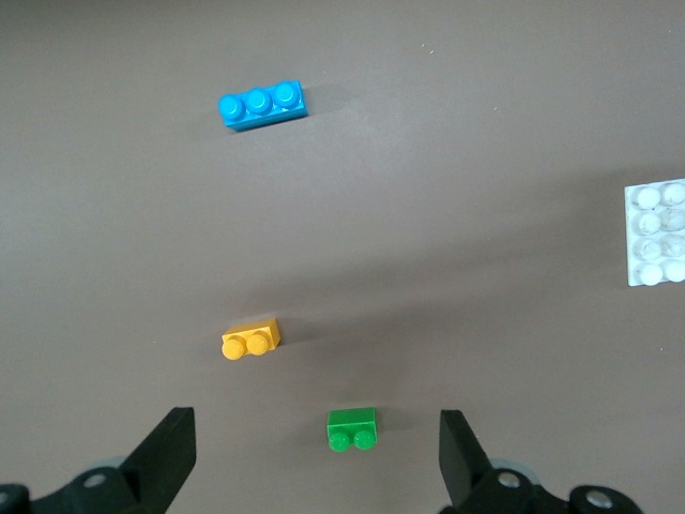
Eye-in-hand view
camera-to-yellow block seen at 249,341 distance (m) ... 0.501
depth reading for the spot at 294,136 (m) ... 0.513
camera range to the spot at 663,420 (m) ... 0.560
the yellow block seen at 249,341–the spot at 230,414 distance (m) ... 0.147
